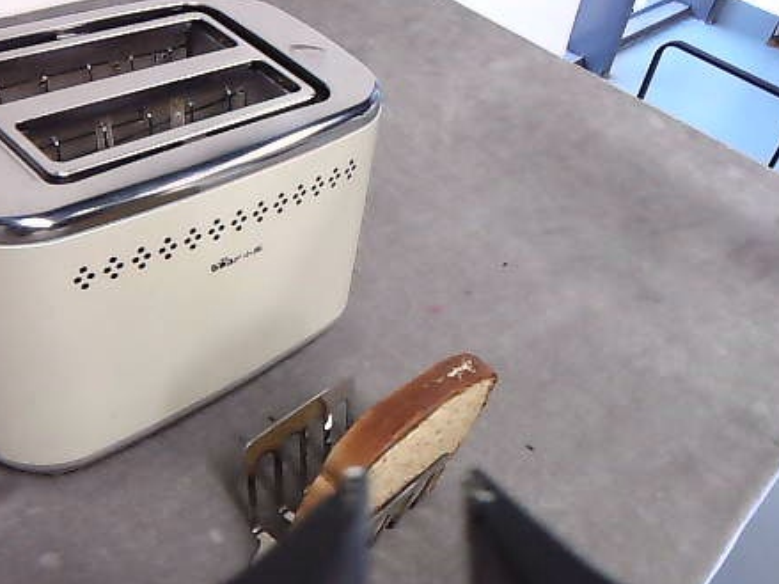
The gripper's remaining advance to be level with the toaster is 0.22 metres.
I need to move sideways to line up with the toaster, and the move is 0.14 metres left.
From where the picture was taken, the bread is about 0.34 metres away.
